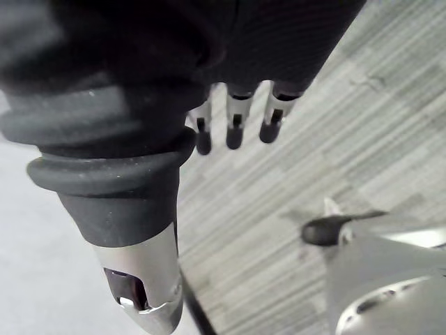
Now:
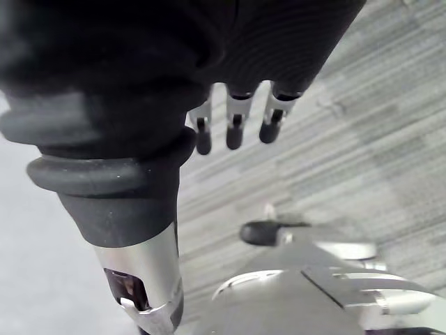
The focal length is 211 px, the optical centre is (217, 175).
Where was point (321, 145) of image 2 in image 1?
[368, 123]
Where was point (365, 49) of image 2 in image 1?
[386, 18]
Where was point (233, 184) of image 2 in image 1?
[279, 186]
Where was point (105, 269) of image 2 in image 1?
on the gripper
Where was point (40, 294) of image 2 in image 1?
out of view
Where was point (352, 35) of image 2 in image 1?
[367, 9]
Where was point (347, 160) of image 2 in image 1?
[403, 132]
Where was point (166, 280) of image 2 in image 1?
on the gripper
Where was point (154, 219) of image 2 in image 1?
on the gripper
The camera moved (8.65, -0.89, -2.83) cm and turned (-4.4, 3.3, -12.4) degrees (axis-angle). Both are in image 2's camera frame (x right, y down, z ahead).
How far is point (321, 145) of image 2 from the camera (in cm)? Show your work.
In image 1: (368, 123)
Lens distortion: small
Corrected for the turn = (368, 123) rotated by (4.4, -3.3, 12.4) degrees = (362, 140)
Disparity in x = 362 − 321 = 41 px
Pixels from centre = 362 − 217 = 145 px
Depth = (focal length × move right − pixels from centre × move ahead) / disparity = (211 × 8.65 − 145 × (-2.83)) / 41 = (1825.15 − (-410.35)) / 41 = 2235.5 / 41 = 54.5 cm
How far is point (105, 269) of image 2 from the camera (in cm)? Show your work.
In image 1: it moves with the camera, so can't triangulate
Depth ≈ 7.5 cm
